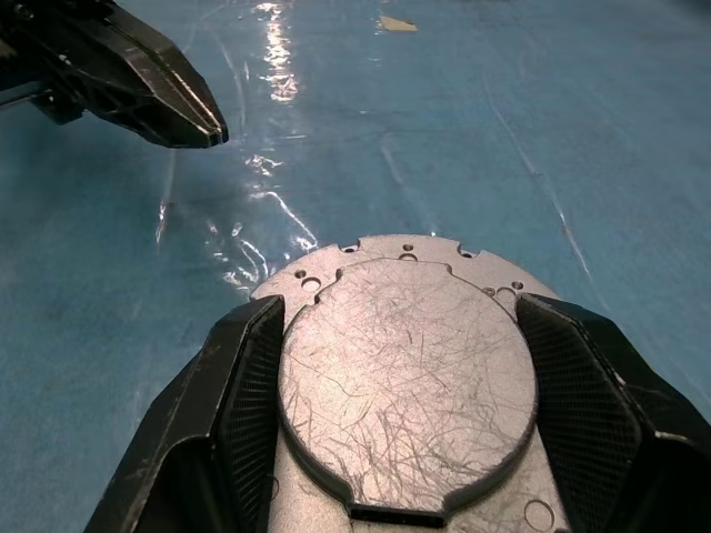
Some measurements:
<question>How far back from the lens is the flat round scratched lid at (x=406, y=379)? Tell me briefly.</question>
<answer>Looks like 8.4 centimetres.</answer>
<question>How far is the flat round scratched lid at (x=406, y=379) from pixel (x=502, y=198)? Tell me briefly.</question>
<answer>roughly 14.3 centimetres</answer>
<question>Is pixel (x=211, y=395) less than 8.4 centimetres out from the lens?</question>
<answer>yes</answer>
<question>Would you say pixel (x=331, y=184) sits under 36 centimetres away from the camera?</question>
<answer>yes</answer>
<question>please estimate depth for pixel (x=502, y=198)
Tell me briefly.</question>
<answer>Roughly 20.3 centimetres from the viewpoint.</answer>
<question>How far is pixel (x=246, y=287) from me, looking through this camera? Tell me briefly.</question>
<answer>16.7 centimetres, roughly.</answer>
<question>Which of these is closer to the viewer: pixel (x=601, y=511) or pixel (x=128, y=48)? Tell me briefly.</question>
<answer>Should be pixel (x=601, y=511).</answer>
<question>Range to pixel (x=187, y=399)? Tell me briefly.</question>
<answer>About 6.5 centimetres.</answer>
